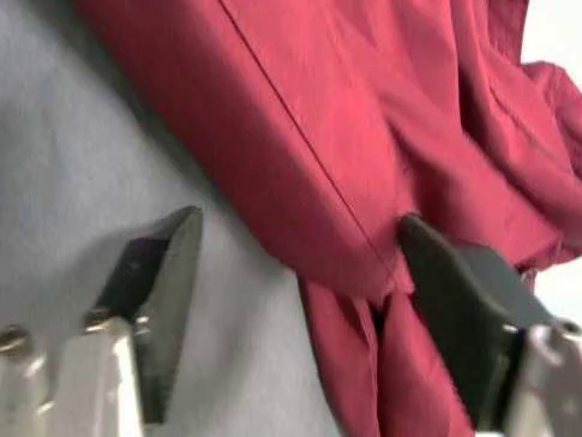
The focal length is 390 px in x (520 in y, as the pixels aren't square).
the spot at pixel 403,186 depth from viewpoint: 16.9cm.
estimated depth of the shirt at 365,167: 14.3cm.
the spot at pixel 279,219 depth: 14.3cm.
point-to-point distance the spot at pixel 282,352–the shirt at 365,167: 7.3cm.
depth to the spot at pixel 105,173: 11.3cm.
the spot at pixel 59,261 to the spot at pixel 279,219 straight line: 7.3cm.
